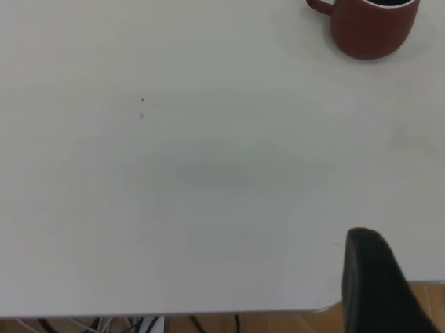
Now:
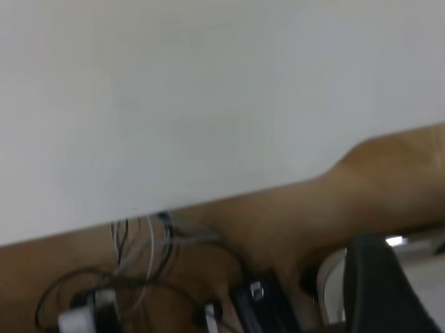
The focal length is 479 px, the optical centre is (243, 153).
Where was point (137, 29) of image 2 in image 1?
[187, 149]
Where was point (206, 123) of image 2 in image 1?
[228, 236]
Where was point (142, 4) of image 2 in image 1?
[196, 131]
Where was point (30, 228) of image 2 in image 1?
[41, 303]
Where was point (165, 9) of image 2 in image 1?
[214, 138]
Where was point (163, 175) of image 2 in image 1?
[179, 277]
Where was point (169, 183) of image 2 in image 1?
[183, 285]
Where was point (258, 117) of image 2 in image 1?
[276, 240]
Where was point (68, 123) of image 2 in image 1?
[107, 214]
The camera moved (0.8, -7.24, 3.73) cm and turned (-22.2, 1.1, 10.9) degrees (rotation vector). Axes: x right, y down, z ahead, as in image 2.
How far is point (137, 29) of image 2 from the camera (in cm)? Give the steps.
In image 1: (187, 149)
Lens distortion: small
Without the rotation = (187, 149) rotated by (22.2, -1.1, -10.9) degrees = (154, -33)
Parallax in y = -33 - 29 = -62 px
Pixels from centre = -33 - 153 = -186 px
Depth = (focal length * move down - pixels from centre * move ahead) / parallax = (479 * (-7.24) - (-186) * 3.73) / (-62) = (-3467.96 - (-693.78)) / (-62) = -2774.18 / (-62) = 44.7 cm
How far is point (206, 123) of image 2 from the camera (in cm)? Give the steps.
In image 1: (228, 236)
Lens distortion: small
Without the rotation = (228, 236) rotated by (22.2, -1.1, -10.9) degrees = (217, 51)
Parallax in y = 51 - 123 = -72 px
Pixels from centre = 51 - 153 = -102 px
Depth = (focal length * move down - pixels from centre * move ahead) / parallax = (479 * (-7.24) - (-102) * 3.73) / (-72) = (-3467.96 - (-380.46)) / (-72) = -3087.5 / (-72) = 42.9 cm
